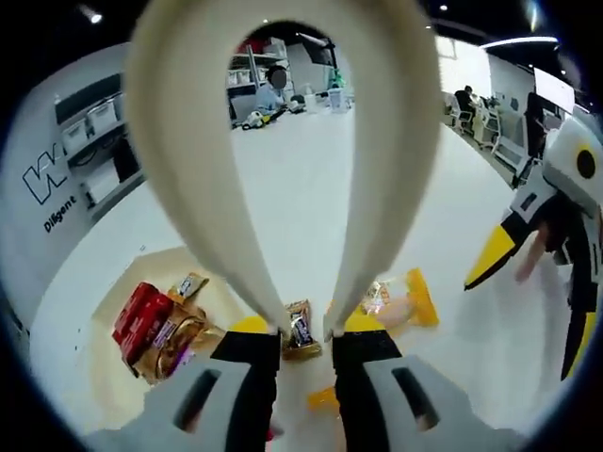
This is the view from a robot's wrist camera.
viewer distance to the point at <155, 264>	17.4 cm.
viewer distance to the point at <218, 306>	14.4 cm.
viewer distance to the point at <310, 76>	329.1 cm.
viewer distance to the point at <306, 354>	11.0 cm.
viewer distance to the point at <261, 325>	9.5 cm.
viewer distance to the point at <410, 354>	9.8 cm.
